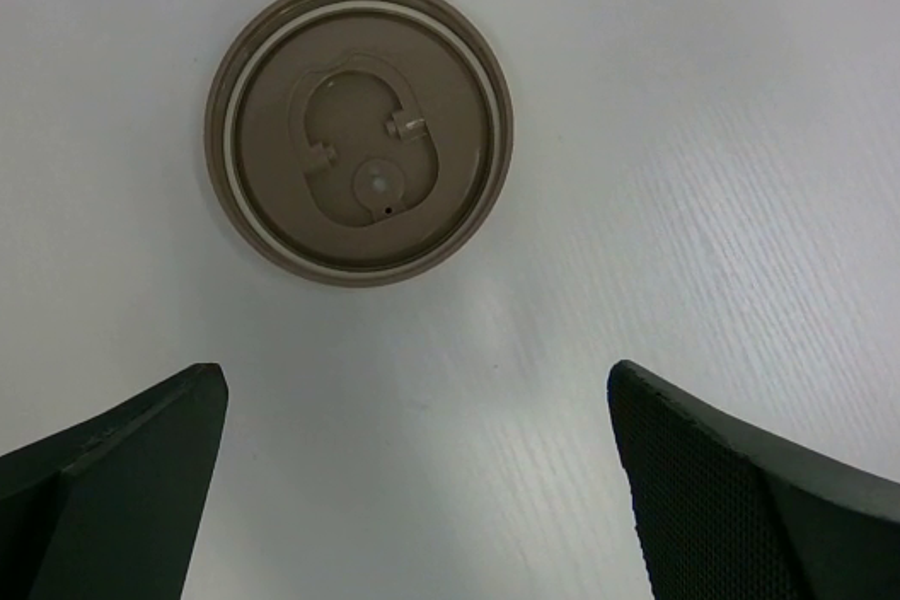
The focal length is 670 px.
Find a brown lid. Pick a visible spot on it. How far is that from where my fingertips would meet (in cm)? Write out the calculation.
Where the fingertips would meet: pixel (410, 380), depth: about 14.9 cm
Brown lid: pixel (357, 135), depth: about 25.5 cm
Ahead = object depth - fingertip depth = 25.5 - 14.9 = 10.6 cm
Right of the fingertips: about -2.0 cm
Down from the fingertips: about -8.0 cm
Total distance = sqrt(ahead^2 + right^2 + down^2) = sqrt(10.6^2 + (-2.0)^2 + (-8.0)^2) = 13.4 cm
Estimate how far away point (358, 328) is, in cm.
26.2
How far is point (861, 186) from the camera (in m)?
0.254
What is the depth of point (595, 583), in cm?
26.2
